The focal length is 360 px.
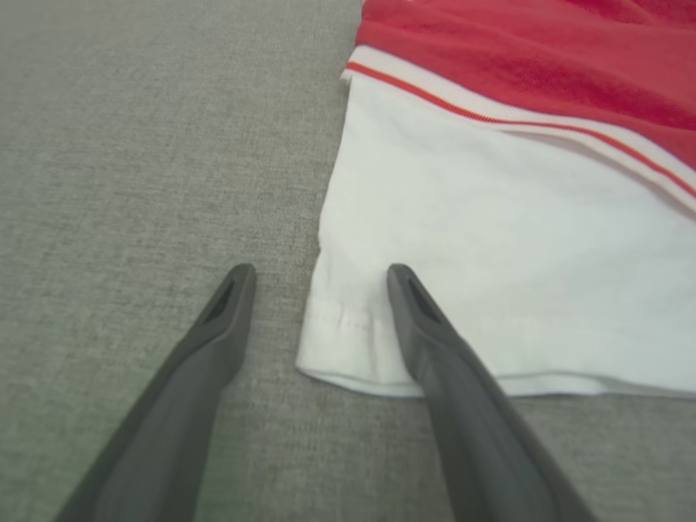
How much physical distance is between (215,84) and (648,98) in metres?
0.185

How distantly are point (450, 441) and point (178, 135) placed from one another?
5.41 inches

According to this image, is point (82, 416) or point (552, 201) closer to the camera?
point (82, 416)

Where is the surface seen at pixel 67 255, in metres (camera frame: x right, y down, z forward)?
(-0.086, -0.002, 0.104)

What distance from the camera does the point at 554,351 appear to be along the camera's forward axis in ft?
0.316

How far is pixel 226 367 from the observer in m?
0.079

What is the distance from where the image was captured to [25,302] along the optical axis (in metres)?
0.095

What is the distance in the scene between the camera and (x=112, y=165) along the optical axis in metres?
0.124

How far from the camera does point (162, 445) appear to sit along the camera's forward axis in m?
0.058

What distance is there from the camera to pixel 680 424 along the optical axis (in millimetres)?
91

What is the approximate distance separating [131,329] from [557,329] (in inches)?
4.57

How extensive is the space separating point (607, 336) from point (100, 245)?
151 mm

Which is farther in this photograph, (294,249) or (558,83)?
(558,83)

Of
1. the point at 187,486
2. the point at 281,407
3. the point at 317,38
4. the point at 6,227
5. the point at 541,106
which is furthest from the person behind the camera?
the point at 317,38

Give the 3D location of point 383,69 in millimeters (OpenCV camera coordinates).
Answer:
(16, -82, 149)

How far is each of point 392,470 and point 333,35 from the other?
20.5cm

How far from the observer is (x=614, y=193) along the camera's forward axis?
0.405ft

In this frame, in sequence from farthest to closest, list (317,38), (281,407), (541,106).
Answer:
(317,38) → (541,106) → (281,407)

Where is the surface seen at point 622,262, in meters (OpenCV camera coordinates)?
(0.085, 0.000, 0.111)

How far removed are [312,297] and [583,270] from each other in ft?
0.270

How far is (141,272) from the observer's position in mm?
102

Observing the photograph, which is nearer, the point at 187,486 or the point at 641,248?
the point at 187,486

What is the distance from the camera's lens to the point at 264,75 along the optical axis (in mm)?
163
